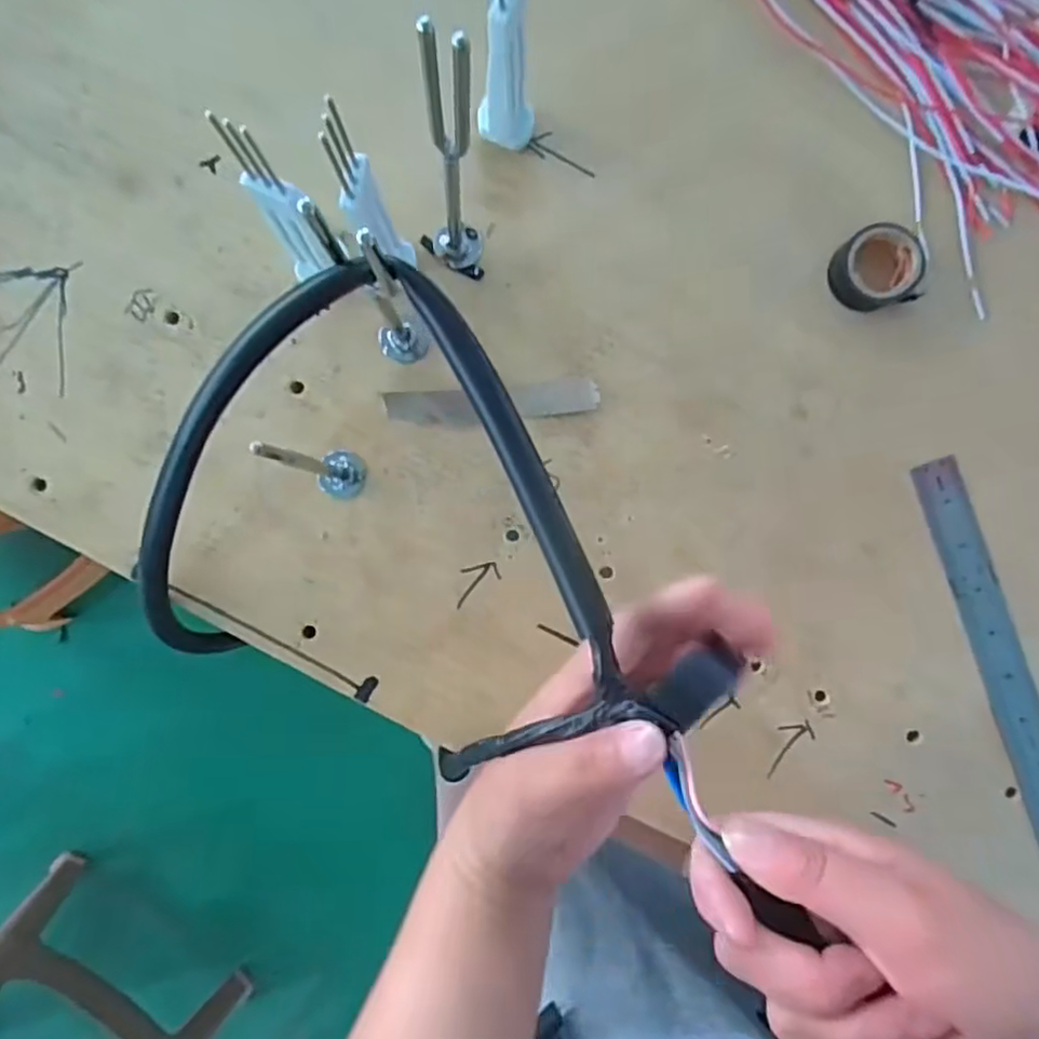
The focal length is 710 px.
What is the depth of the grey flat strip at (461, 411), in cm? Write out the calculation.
Edge pixels: (385, 413), (601, 396)
True size ~ 11.5 cm
Size in the image = sqrt((601 - 385)**2 + (413 - 396)**2) = 217 px
Depth = focal length * true size / size in the image = 710 * 11.5 / 217 = 37.6 cm
